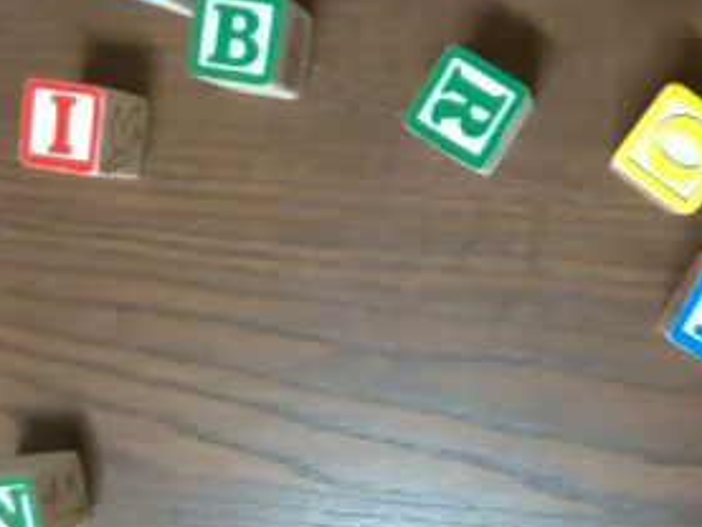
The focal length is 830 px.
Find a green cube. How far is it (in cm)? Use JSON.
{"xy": [472, 107], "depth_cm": 25.5}
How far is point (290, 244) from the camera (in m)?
0.301
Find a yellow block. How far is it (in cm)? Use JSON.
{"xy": [685, 143], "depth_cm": 24.6}
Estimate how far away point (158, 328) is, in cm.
31.4
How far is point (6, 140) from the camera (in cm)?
31.5
